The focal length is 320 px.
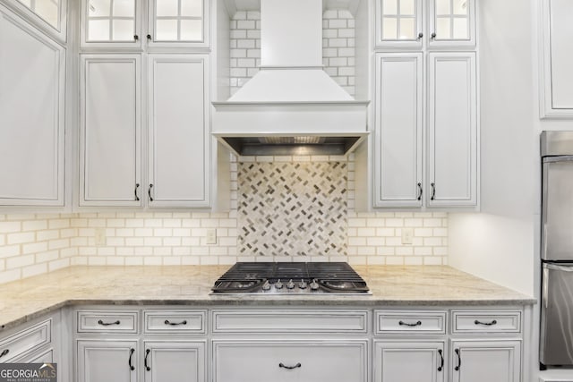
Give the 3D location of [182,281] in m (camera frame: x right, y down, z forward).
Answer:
(-0.65, 0.56, 2.01)

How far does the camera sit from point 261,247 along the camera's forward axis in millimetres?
2426

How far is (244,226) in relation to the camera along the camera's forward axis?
7.96 feet

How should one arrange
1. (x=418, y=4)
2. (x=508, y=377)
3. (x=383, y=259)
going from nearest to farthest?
(x=508, y=377) < (x=418, y=4) < (x=383, y=259)

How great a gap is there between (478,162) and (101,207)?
2405 mm

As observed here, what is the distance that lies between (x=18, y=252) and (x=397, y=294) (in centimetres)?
230

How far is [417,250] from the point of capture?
2410 millimetres

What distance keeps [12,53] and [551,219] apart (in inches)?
111

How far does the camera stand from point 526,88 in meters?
1.66

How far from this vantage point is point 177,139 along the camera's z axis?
6.73 ft

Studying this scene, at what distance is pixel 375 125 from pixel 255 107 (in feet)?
2.52

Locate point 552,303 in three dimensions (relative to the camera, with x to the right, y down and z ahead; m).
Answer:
(1.34, 0.57, 1.62)

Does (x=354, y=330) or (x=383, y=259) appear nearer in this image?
(x=354, y=330)

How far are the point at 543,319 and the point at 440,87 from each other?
55.5 inches

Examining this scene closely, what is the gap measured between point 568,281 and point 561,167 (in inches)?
22.2

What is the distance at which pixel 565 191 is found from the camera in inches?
62.2

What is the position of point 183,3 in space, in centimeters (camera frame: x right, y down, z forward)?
(-66, -121, 206)

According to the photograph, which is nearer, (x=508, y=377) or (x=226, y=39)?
(x=508, y=377)

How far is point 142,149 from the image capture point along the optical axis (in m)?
2.04

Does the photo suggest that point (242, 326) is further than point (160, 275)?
No

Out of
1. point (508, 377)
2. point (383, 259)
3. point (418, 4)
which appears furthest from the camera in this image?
point (383, 259)

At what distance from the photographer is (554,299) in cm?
161

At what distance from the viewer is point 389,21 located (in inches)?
80.8
